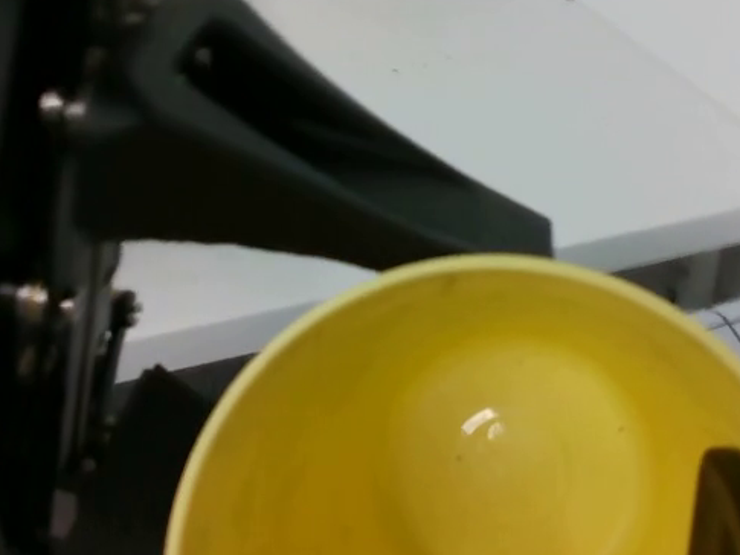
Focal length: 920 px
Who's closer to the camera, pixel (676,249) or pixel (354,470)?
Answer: pixel (354,470)
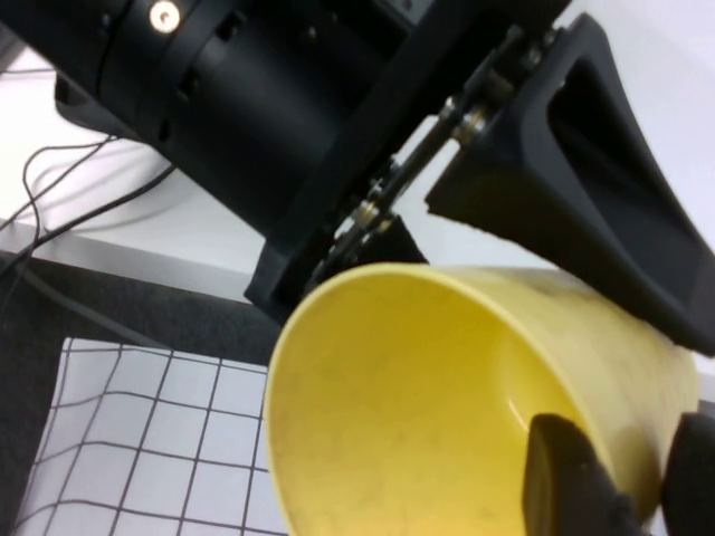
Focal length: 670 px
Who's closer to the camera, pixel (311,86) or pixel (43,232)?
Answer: pixel (311,86)
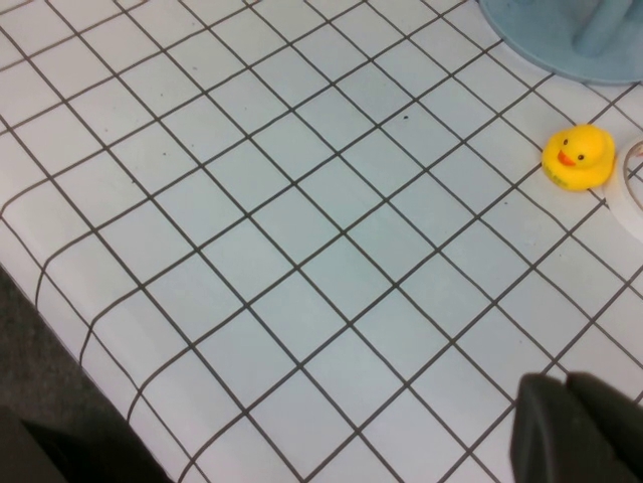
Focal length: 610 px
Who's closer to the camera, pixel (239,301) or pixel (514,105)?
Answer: pixel (239,301)
